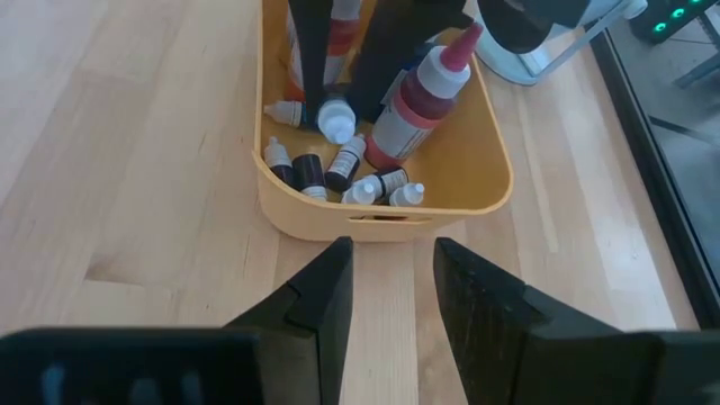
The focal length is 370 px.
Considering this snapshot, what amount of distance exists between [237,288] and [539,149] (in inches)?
12.26

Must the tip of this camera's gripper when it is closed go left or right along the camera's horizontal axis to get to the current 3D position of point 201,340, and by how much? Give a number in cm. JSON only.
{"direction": "left", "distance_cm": 2.6}

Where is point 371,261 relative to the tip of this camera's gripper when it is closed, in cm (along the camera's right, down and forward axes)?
(-0.2, 2.0, 13.7)

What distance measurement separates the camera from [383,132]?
250mm

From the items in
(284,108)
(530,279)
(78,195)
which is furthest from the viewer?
(530,279)

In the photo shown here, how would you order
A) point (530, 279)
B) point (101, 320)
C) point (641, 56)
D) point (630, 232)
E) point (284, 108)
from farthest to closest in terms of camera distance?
1. point (641, 56)
2. point (630, 232)
3. point (530, 279)
4. point (284, 108)
5. point (101, 320)

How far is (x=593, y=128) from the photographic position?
0.416 m

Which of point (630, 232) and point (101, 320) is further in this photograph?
point (630, 232)

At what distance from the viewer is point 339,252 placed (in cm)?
9.3

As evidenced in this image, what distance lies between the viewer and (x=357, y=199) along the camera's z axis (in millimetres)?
239

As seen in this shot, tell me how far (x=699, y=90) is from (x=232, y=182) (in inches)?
160.96

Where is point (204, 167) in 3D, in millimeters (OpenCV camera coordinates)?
(-99, -23, 235)

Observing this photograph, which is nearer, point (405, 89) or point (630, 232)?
point (405, 89)

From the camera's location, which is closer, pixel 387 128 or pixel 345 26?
pixel 345 26

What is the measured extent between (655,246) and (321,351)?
425mm

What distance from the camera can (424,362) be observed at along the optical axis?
228 mm

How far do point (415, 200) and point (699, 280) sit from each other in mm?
313

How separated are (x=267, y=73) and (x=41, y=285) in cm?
19.5

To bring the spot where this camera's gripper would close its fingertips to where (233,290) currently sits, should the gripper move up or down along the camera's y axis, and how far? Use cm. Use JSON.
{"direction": "down", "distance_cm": 3.1}

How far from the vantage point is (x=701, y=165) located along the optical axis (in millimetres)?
2439

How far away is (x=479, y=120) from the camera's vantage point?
0.235 meters

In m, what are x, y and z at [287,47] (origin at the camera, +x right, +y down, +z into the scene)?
(-0.055, -0.121, 0.284)

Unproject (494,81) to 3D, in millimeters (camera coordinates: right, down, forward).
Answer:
(144, -130, 388)

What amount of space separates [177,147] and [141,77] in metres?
0.061

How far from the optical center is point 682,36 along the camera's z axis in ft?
10.156

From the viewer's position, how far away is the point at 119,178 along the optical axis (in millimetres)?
213

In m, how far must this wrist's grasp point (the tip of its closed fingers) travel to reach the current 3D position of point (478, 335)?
0.037
